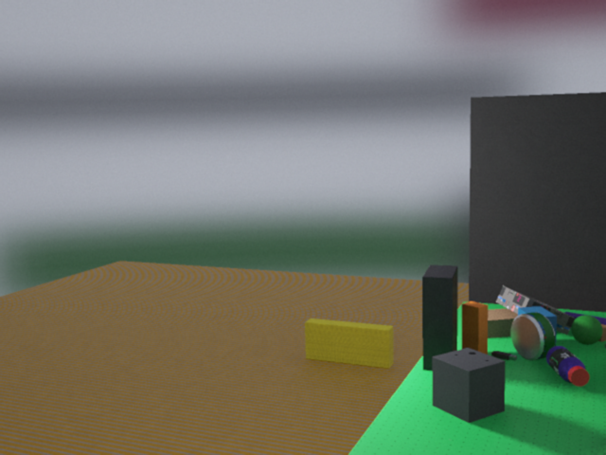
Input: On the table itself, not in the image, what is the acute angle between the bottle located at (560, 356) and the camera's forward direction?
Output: 1 deg
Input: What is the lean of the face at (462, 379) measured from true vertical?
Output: 0 deg
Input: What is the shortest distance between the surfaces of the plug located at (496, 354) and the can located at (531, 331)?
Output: 14 mm
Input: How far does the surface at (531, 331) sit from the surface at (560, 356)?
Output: 85 mm
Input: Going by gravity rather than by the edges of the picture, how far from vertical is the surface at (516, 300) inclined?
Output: 25 deg
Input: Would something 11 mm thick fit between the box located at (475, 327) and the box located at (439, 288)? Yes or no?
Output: no
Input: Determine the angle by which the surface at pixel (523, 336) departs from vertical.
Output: 0 deg
